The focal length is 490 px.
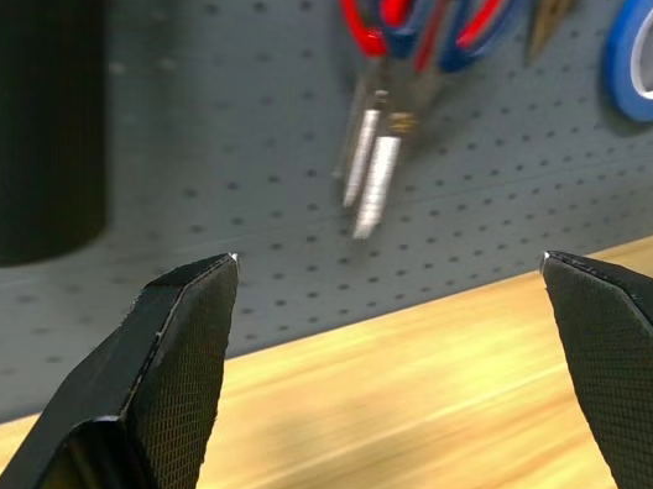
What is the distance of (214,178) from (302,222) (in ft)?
0.22

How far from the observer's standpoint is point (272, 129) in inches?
11.10

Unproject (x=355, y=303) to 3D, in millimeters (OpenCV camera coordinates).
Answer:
(23, 46, 380)

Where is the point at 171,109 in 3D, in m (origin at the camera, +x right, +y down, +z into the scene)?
(-0.082, -0.072, 0.257)

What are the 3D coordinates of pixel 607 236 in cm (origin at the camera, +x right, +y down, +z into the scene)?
(26.5, -0.7, 44.5)

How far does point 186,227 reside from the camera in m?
0.30

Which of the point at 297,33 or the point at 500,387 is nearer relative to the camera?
the point at 297,33

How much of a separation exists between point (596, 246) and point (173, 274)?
45.6 centimetres

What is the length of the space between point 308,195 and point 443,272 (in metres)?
0.14

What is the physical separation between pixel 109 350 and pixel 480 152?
317 millimetres

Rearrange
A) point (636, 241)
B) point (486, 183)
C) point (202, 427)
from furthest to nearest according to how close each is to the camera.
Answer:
1. point (636, 241)
2. point (486, 183)
3. point (202, 427)

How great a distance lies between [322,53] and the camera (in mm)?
266

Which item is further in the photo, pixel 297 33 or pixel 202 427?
pixel 297 33

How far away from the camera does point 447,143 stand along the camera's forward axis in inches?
12.84

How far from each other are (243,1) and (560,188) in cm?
28.8

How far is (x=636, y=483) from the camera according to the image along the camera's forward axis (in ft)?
0.23

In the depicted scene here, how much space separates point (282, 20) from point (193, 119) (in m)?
0.07

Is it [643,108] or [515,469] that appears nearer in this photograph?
[515,469]

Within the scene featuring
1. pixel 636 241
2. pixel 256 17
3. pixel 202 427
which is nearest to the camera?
pixel 202 427

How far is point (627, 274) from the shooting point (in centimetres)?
8.0

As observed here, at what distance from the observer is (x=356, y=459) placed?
27.7 centimetres

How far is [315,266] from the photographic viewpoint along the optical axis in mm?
349

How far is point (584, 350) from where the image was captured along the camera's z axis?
88 millimetres
